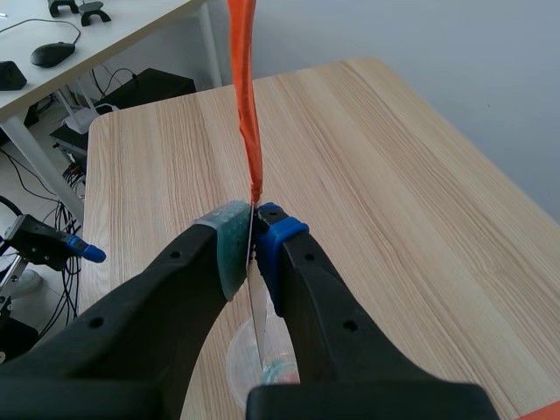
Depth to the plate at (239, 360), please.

Estimated at 0.28 metres.

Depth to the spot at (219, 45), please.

Estimated at 1.22 metres.

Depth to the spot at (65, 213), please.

Estimated at 1.13 metres.

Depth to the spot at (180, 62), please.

Estimated at 1.37 metres.

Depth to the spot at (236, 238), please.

Estimated at 0.11 metres.

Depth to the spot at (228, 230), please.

Estimated at 0.11 metres.

